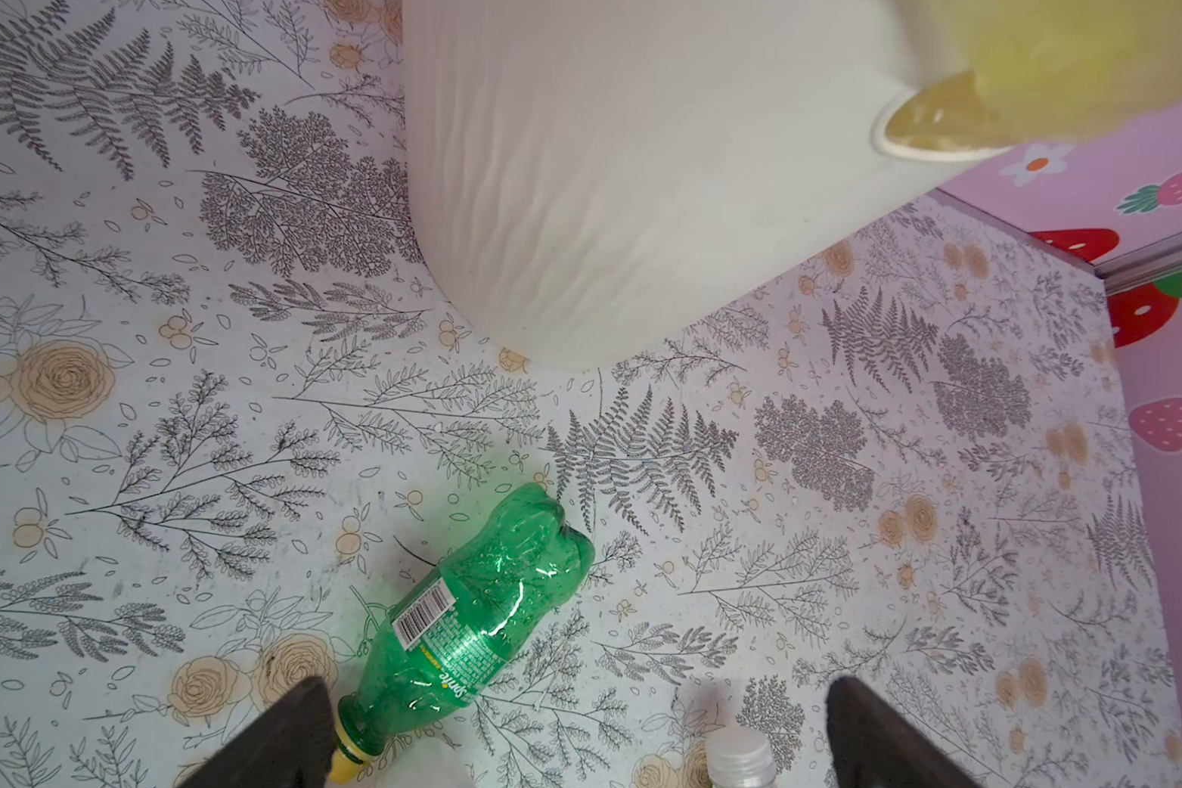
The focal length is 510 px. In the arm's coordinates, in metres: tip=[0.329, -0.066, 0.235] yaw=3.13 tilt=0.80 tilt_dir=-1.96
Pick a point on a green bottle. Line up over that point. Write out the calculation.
Green bottle: at (461, 623)
Where the gripper would land: (455, 621)
Offset right in the picture ~ 0.003 m
Offset up in the picture ~ -0.001 m
Picture right, in the arm's axes = (cos(yaw), sin(yaw)) = (cos(3.13), sin(3.13)) = (-1.000, 0.012)
Picture up, in the arm's axes = (-sin(yaw), cos(yaw)) = (-0.012, -1.000)
Move = offset right * picture right + offset up * picture up = 0.003 * (-1.000, 0.012) + (-0.001) * (-0.012, -1.000) = (-0.003, 0.001) m
Goal = tip + move = (0.329, -0.066) + (-0.003, 0.001) = (0.326, -0.065) m
Distance to move = sqrt((-0.003)**2 + 0.001**2) = 0.003 m
Lined up before moving (within 0.02 m)? 0.003 < 0.02, so yes
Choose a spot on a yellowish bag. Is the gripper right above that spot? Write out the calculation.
Yellowish bag: at (1091, 30)
Where the gripper would land: (455, 621)
Offset right in the picture ~ 0.068 m
Offset up in the picture ~ 0.105 m
Picture right, in the arm's axes = (cos(yaw), sin(yaw)) = (cos(3.13), sin(3.13)) = (-1.000, 0.012)
Picture up, in the arm's axes = (-sin(yaw), cos(yaw)) = (-0.012, -1.000)
Move = offset right * picture right + offset up * picture up = 0.068 * (-1.000, 0.012) + 0.105 * (-0.012, -1.000) = (-0.069, -0.104) m
Goal = tip + move = (0.329, -0.066) + (-0.069, -0.104) = (0.260, -0.170) m
Distance to move = sqrt((-0.069)**2 + (-0.104)**2) = 0.125 m
Lined up (within 0.02 m)? 0.125 >= 0.02, so no
